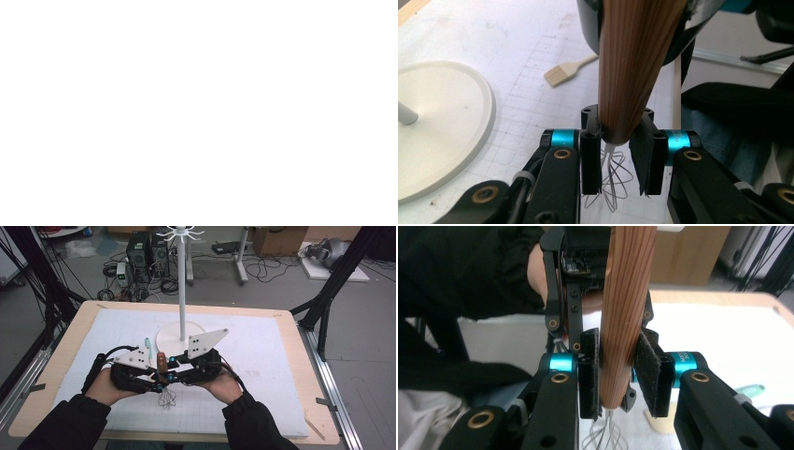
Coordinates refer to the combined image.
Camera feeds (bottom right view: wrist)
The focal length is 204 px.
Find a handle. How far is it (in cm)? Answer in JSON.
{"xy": [627, 282], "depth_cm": 7.1}
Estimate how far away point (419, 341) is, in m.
0.295
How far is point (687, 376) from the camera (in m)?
0.067
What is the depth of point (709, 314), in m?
0.485
